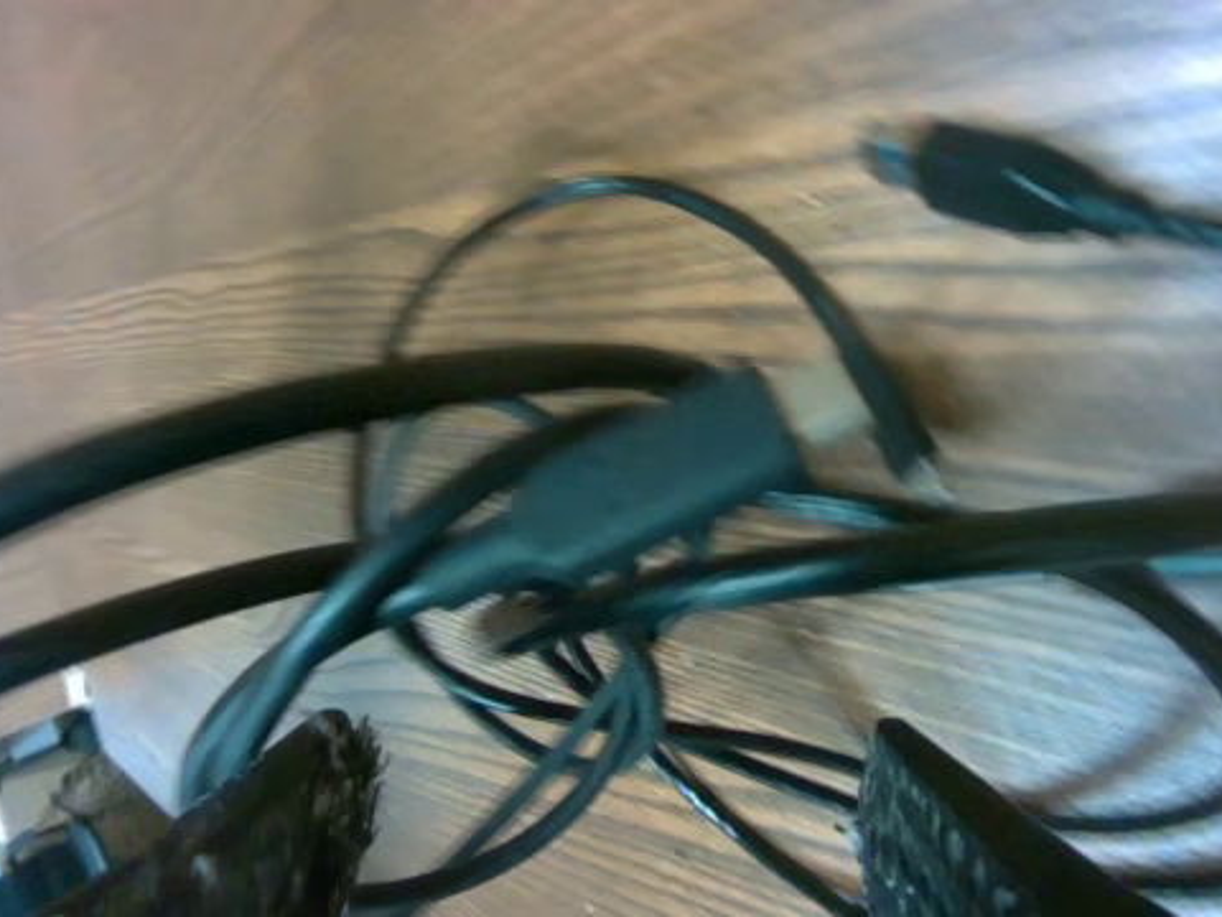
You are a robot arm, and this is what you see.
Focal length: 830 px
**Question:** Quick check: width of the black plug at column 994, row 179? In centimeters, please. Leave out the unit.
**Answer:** 1.5

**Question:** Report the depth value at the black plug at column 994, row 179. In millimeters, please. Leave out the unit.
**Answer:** 145

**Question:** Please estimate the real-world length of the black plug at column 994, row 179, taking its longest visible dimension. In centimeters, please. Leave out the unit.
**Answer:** 4.8

